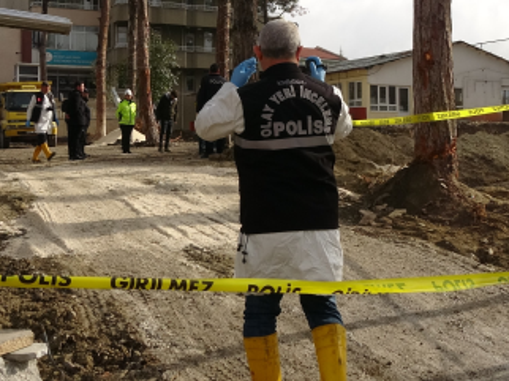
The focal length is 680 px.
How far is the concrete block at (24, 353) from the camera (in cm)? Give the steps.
Edges: (5, 357), (49, 347)
Physical size ≈ 20.2 cm
Apparent size = √((49 − 5)² + (357 − 347)²) = 45 px
Distance = focal length × physical size / apparent size = 680 × 20.2 / 45 = 305.2 cm
